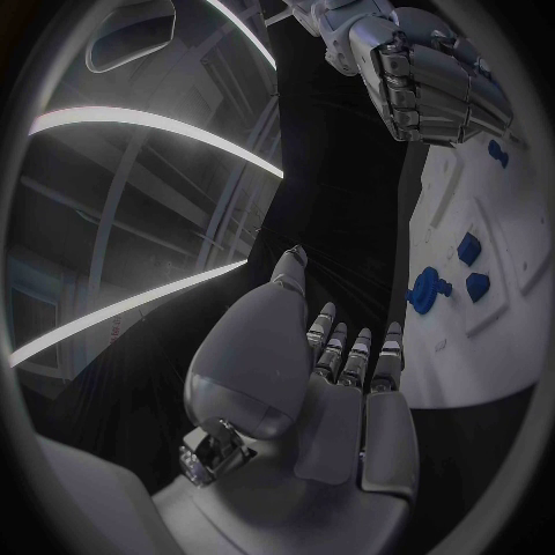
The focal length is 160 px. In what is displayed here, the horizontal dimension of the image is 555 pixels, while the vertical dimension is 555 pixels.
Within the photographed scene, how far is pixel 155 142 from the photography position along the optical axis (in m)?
1.503

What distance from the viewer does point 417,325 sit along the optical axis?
161 millimetres

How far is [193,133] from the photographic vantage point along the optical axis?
125.9 cm
